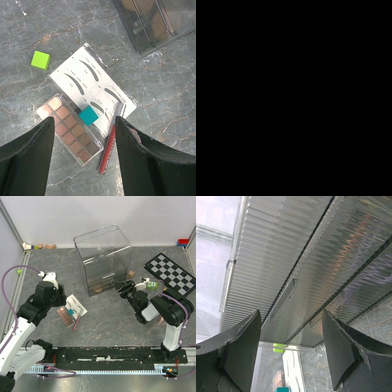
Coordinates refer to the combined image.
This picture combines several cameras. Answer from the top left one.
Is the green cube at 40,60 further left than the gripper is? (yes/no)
Yes
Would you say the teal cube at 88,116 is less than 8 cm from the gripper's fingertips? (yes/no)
No
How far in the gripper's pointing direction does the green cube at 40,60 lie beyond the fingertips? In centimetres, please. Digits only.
15.2
